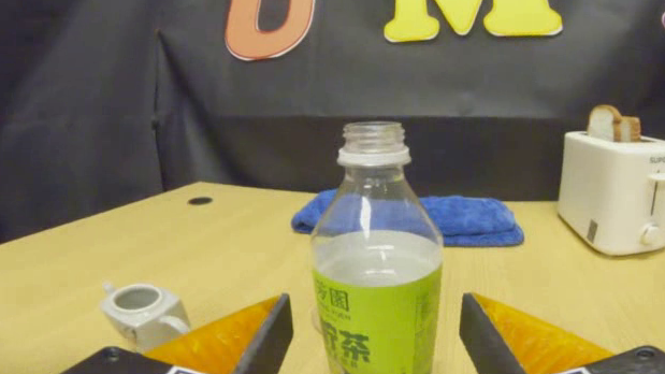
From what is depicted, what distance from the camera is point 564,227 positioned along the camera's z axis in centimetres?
44.9

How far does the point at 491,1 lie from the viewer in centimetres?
51.8

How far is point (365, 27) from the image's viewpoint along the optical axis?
0.675 metres

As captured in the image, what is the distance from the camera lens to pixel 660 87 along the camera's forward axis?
1.238 ft

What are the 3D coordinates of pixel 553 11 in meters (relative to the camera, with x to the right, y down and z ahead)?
(0.397, -0.358, 0.454)

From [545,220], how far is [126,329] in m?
0.576

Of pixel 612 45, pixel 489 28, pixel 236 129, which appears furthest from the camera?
pixel 236 129

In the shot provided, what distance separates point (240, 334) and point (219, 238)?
17.38 inches

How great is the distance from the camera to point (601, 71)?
1.426ft

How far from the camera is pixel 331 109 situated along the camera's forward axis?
0.749 meters

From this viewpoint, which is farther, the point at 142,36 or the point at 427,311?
the point at 142,36

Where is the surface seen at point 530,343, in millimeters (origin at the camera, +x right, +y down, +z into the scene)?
(64, 64, 93)

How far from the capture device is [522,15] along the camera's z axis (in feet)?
1.610

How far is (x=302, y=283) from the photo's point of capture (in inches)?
14.82

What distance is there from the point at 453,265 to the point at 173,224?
1.634 feet

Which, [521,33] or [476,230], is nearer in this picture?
[476,230]

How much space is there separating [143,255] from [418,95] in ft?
1.940
